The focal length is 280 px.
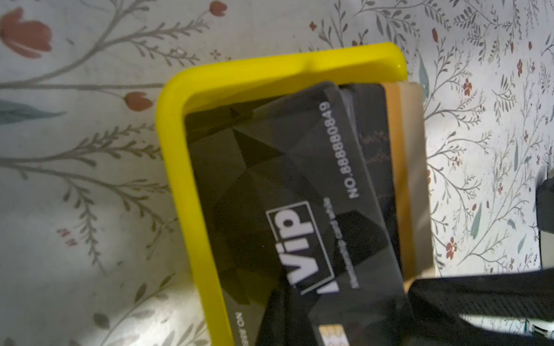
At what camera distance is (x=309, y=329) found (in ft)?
0.258

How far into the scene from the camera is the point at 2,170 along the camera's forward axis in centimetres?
7.8

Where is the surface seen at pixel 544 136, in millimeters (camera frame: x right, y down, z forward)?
(356, -47, 363)

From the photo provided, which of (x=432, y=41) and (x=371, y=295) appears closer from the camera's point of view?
(x=371, y=295)

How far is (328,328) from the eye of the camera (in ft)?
0.299

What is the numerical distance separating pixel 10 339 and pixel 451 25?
280mm

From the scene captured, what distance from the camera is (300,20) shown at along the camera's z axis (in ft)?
0.408

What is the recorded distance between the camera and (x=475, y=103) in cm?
23.7

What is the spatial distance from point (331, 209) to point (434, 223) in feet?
0.563

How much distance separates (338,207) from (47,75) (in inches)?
3.58

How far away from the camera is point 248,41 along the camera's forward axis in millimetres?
112

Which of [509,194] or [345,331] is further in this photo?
[509,194]

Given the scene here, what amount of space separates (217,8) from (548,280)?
141 millimetres

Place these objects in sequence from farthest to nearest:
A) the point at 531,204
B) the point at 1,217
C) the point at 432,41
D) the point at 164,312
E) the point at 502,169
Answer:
1. the point at 531,204
2. the point at 502,169
3. the point at 432,41
4. the point at 164,312
5. the point at 1,217

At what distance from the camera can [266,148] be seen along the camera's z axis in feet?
0.274

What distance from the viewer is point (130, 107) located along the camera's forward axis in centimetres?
9.2

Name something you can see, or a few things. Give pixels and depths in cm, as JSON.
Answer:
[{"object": "black VIP card", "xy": [315, 198], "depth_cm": 8.5}]

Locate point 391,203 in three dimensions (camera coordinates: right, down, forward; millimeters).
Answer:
(41, 10, 102)
